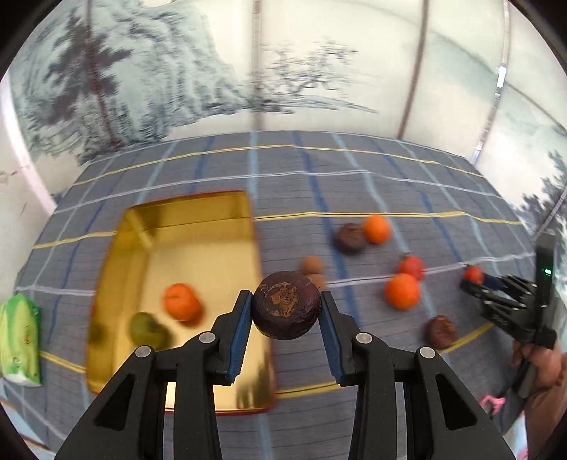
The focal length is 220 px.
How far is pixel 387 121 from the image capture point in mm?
596

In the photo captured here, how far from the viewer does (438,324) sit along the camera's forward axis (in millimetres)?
178

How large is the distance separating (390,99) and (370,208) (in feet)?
1.643

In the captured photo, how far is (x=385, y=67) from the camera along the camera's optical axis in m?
0.451

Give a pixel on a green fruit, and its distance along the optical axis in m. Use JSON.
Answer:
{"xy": [147, 329], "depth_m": 0.161}

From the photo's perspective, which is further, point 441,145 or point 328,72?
point 441,145

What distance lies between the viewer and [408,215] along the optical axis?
1.042ft

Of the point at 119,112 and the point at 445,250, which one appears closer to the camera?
the point at 445,250

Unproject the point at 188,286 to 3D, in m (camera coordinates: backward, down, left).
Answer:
(-0.199, 0.047, 0.096)

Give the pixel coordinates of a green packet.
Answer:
[20,340]

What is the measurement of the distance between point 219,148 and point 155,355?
460mm

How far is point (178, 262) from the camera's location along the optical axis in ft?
0.804

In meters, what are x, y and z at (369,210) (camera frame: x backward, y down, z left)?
(-0.319, -0.045, -0.134)

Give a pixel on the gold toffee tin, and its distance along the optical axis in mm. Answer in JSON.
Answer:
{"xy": [142, 226], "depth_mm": 262}

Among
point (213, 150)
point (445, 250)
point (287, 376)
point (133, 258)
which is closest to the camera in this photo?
point (287, 376)

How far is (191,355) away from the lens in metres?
0.064

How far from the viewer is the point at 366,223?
26.7 centimetres

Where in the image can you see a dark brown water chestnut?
[286, 304]

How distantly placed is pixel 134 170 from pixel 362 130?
2.219 ft

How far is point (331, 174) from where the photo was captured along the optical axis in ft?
1.239

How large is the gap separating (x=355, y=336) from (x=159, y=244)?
0.889 feet
